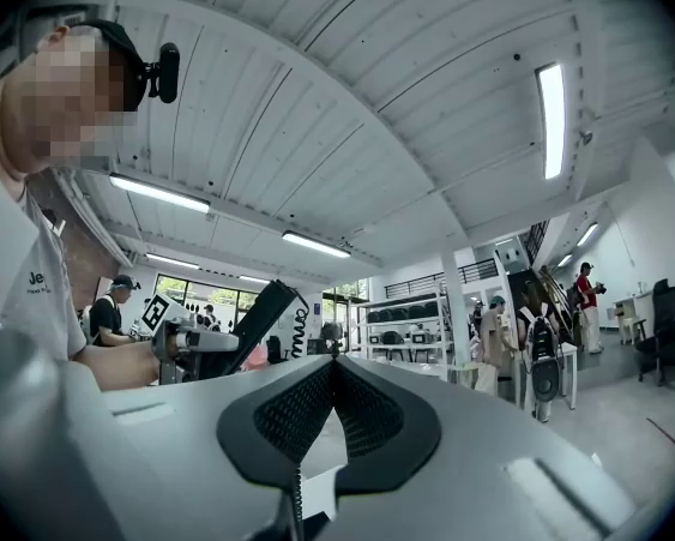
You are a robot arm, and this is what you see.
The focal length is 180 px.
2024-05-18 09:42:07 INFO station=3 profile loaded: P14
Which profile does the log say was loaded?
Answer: P14
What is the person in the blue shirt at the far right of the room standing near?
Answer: That person's shirt is red, not blue.
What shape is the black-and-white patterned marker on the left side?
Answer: Square
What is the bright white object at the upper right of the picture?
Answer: It is a ceiling light.
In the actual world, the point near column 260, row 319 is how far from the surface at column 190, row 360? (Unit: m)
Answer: Roughly 0.13 m.
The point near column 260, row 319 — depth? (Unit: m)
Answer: About 0.25 m.
